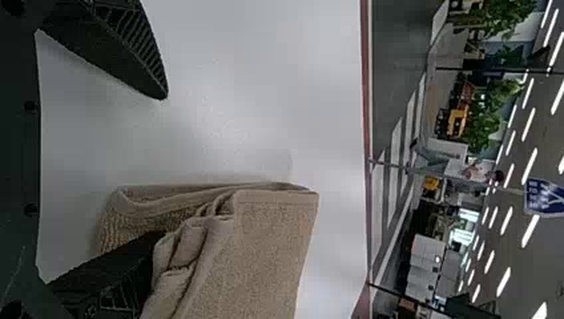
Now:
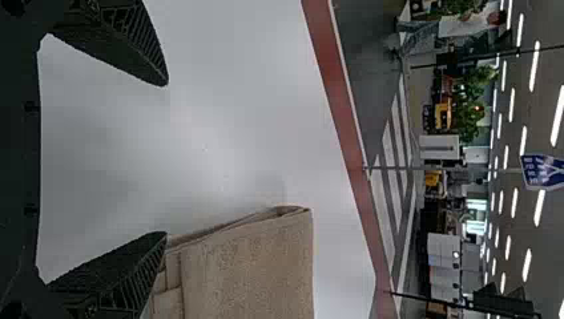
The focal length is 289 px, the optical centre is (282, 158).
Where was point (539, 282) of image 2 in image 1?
[512, 300]
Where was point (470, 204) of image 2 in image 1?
[463, 213]
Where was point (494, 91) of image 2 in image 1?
[514, 106]
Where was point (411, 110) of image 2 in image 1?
[426, 111]
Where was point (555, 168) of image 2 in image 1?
[557, 196]
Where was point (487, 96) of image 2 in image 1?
[505, 110]
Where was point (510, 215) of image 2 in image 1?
[499, 232]
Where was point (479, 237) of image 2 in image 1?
[463, 246]
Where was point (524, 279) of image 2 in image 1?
[498, 295]
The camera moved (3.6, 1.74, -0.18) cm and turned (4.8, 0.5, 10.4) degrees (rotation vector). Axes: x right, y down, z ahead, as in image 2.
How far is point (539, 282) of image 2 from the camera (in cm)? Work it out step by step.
Match in image 1: (512, 300)
Lens distortion: small
Corrected for the turn = (512, 300) rotated by (-4.8, -0.5, -10.4) degrees = (542, 284)
Shift in x = 542 - 539 = 3 px, too small to triangulate
Estimated depth ≈ 617.4 cm
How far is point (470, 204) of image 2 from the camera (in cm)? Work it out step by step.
Match in image 1: (463, 213)
Lens distortion: small
Corrected for the turn = (463, 213) rotated by (-4.8, -0.5, -10.4) degrees = (471, 204)
Shift in x = 471 - 470 = 1 px, too small to triangulate
Estimated depth ≈ 949.4 cm
